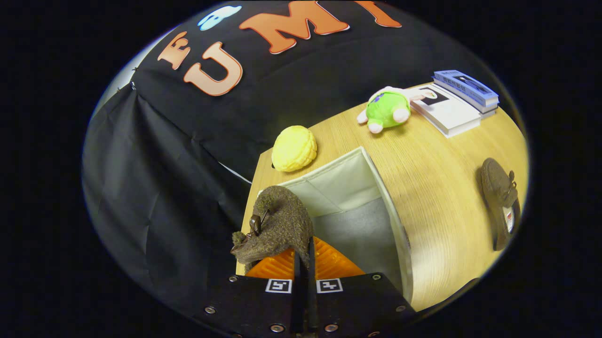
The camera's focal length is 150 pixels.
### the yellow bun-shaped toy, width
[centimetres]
14.5

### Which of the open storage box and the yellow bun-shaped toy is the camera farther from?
yellow bun-shaped toy

